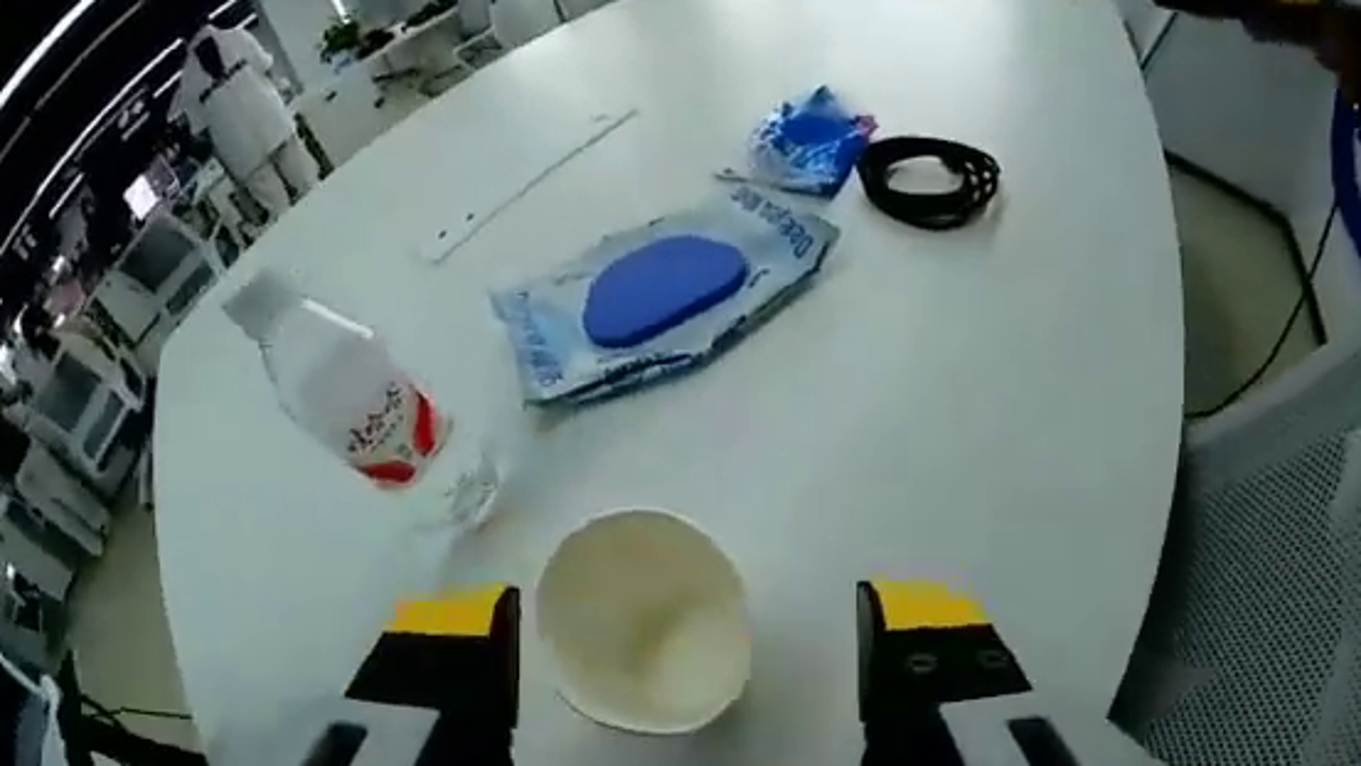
Prompt: Suppose each object is pasted where the other one was. Is the bottle near 340,387 now to the left or right of the blue disc?
Response: right

Prompt: In the camera's view, which way would the bottle near 340,387 need to slide to line up with the blue disc: right or left?
Response: right

Prompt: A shout from the camera bounces off each object. Which of the blue disc or the bottle near 340,387 sends its echo back quicker?
Response: the bottle

Prompt: Sorting objects by depth in ascending order, with depth measured from the camera, which comes last, the bottle near 340,387 or the blue disc?
Response: the blue disc

